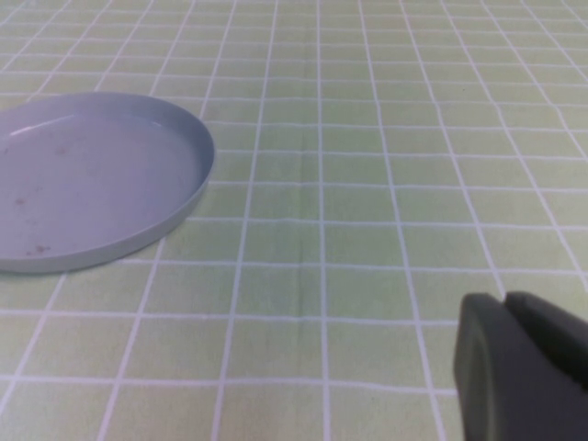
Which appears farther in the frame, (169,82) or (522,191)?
(169,82)

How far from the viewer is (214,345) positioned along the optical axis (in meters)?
0.301

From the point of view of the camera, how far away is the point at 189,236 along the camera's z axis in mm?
371

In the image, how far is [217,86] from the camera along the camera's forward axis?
1.798 feet

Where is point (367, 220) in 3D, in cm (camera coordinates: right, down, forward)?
(5.3, -0.9, 38.7)

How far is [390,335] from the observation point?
308 mm

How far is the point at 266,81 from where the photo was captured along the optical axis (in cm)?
55.8

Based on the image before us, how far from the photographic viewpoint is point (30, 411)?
0.270 meters

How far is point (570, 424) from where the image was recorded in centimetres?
7.2

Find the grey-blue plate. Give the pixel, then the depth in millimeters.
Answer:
(91, 174), 426 millimeters

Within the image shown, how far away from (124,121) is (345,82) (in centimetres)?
21.9

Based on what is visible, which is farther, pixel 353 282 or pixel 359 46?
pixel 359 46

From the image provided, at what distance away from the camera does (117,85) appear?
0.546 meters

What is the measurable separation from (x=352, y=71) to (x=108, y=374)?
410 mm

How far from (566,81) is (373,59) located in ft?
0.639

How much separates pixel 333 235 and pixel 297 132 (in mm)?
140

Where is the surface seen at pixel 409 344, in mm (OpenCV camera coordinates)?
(64, 61, 304)

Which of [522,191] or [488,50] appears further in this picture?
[488,50]
